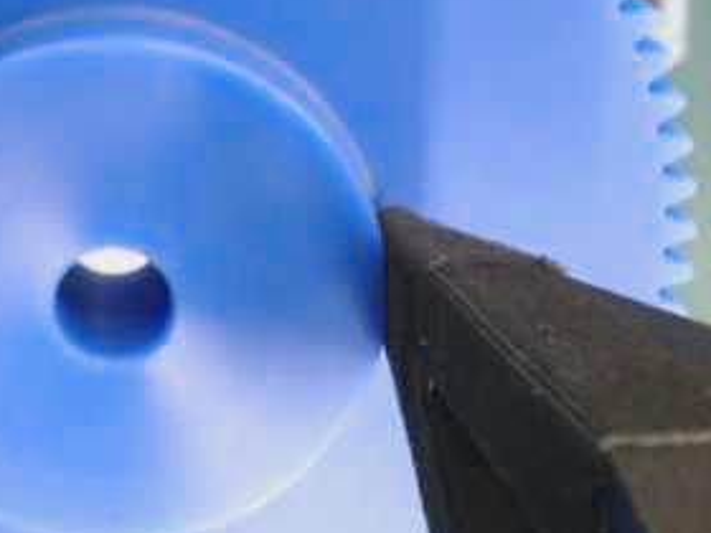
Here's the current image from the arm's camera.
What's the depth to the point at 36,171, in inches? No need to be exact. Roughly 6 inches.
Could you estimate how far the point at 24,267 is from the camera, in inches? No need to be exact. That's 6 inches.
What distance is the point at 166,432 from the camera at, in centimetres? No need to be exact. It's about 16 centimetres away.
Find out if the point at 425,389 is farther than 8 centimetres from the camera yes
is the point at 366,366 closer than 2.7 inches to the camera no
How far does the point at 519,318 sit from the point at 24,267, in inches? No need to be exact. About 2 inches apart.
